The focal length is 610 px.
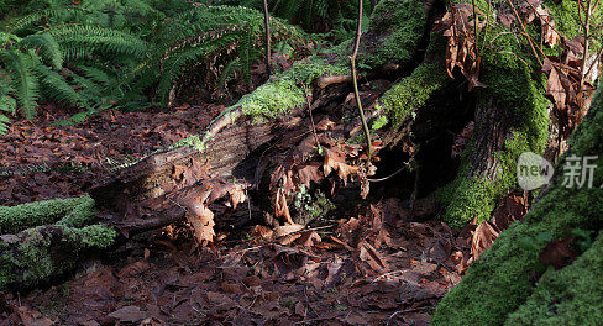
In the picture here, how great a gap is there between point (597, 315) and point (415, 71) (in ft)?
9.18

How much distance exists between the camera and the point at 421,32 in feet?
14.2

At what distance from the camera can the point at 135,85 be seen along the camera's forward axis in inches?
279

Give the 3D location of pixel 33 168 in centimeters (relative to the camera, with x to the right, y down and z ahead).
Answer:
(-234, 5, 530)

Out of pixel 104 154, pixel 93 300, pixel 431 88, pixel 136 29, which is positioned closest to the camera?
pixel 93 300

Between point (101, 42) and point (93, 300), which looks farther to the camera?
point (101, 42)

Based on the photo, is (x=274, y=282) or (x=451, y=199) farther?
(x=451, y=199)

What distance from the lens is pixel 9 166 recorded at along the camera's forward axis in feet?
17.7

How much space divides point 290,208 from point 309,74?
0.94m

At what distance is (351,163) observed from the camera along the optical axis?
157 inches

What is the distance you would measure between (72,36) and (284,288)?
539 centimetres

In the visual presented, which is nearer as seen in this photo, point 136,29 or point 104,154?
point 104,154

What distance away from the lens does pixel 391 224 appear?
4152 mm

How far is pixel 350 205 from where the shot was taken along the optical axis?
430cm

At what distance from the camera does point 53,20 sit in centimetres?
789

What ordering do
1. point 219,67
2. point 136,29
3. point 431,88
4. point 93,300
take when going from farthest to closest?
point 136,29 > point 219,67 > point 431,88 > point 93,300

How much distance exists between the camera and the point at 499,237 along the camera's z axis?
223 cm

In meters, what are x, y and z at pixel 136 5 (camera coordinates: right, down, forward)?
(-2.25, -2.14, 8.31)

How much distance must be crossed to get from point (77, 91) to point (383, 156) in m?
4.38

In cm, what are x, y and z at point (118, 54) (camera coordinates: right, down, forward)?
(-234, -138, 777)

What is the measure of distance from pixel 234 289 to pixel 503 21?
238cm

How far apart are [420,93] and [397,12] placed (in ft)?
2.29

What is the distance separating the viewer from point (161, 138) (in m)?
5.83
